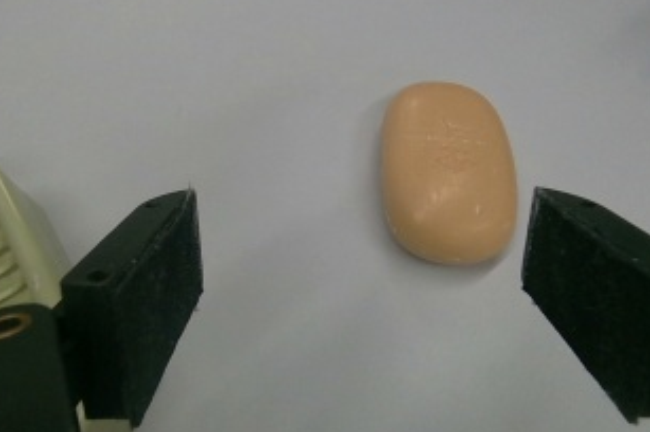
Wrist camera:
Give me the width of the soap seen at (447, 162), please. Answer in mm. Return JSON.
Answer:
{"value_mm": 55}
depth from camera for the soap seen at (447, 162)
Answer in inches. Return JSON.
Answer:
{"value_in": 7.4}
